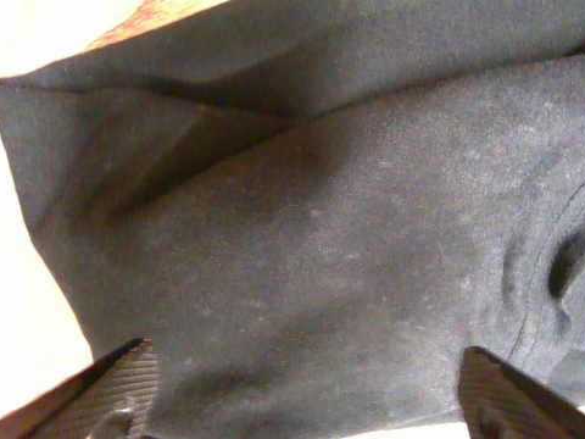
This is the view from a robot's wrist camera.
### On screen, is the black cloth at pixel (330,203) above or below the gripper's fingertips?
Above

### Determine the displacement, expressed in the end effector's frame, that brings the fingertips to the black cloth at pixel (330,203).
0.7cm to the right; 2.2cm up; 4.4cm forward

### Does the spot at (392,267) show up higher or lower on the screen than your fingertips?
Higher

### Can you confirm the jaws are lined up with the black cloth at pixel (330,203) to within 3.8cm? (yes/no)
Yes

